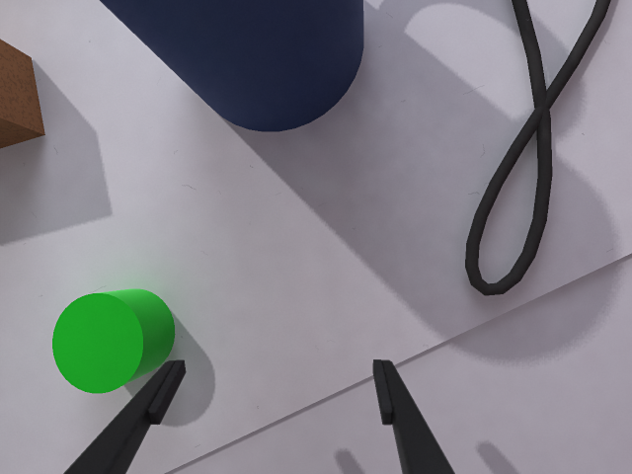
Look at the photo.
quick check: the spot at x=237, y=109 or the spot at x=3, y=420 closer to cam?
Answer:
The spot at x=237, y=109
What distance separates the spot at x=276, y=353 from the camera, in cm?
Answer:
17.1 cm
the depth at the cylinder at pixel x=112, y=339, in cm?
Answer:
15.5 cm
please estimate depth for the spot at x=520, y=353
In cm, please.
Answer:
16.0 cm
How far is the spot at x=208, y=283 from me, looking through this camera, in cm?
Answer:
17.7 cm
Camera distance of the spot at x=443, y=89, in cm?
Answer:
16.8 cm
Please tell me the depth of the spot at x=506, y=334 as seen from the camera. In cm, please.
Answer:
16.1 cm
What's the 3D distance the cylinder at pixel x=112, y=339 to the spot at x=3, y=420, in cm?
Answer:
8.7 cm
